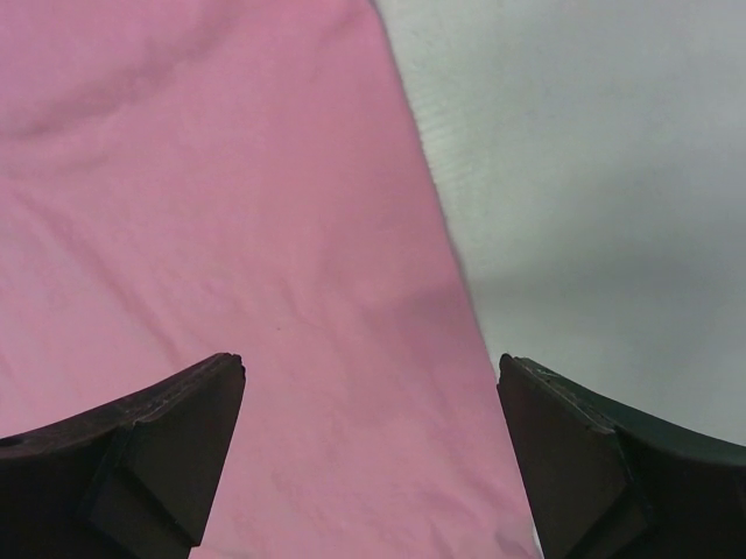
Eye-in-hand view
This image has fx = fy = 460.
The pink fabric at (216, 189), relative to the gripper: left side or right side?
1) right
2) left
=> 2)
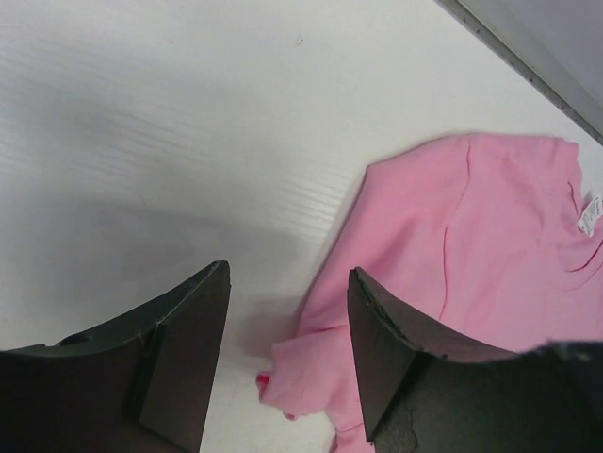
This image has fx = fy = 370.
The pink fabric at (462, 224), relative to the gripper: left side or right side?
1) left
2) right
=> 2)
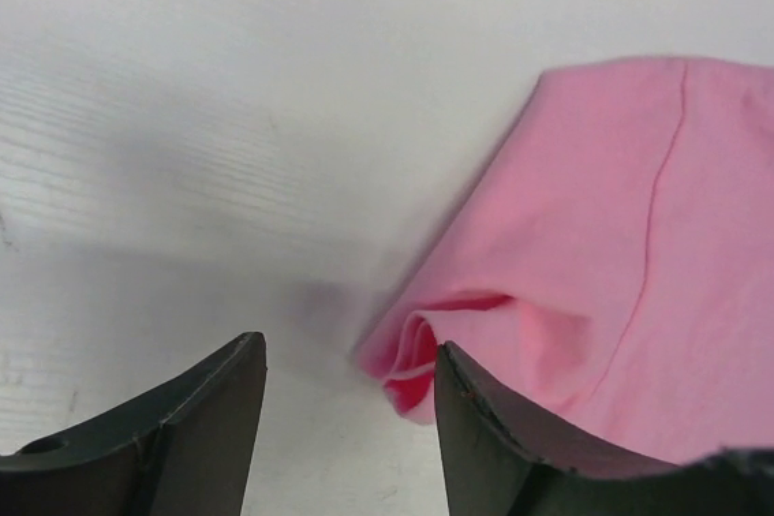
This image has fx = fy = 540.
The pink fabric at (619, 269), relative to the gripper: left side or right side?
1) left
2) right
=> 2)
